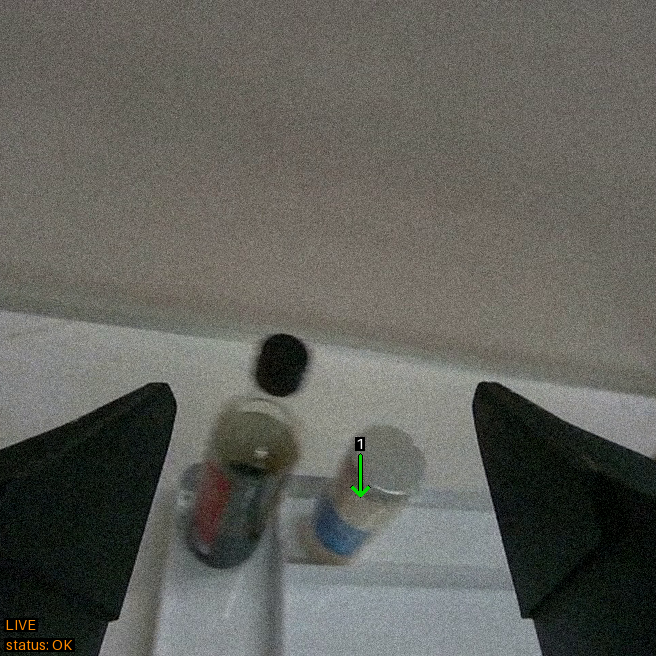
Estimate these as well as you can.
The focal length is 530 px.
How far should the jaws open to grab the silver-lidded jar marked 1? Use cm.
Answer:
5.6
